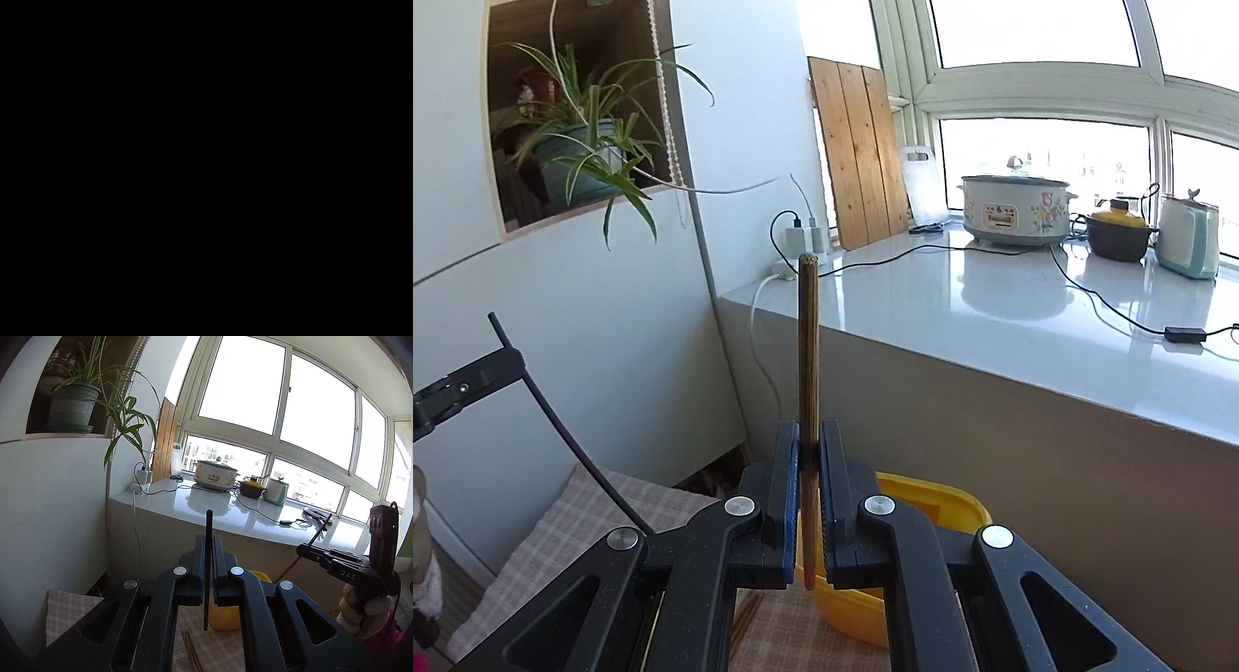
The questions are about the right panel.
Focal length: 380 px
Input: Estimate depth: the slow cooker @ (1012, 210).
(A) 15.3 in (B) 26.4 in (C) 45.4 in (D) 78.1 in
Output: B
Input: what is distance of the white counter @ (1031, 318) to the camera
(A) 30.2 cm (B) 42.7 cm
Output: B
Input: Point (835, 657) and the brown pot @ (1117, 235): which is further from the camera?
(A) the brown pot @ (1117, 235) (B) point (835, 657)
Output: A
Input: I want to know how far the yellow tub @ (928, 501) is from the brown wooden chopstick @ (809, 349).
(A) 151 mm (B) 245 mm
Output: B
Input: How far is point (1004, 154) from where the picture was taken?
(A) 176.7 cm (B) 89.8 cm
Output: B
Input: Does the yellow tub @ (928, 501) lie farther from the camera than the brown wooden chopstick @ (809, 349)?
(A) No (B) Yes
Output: B
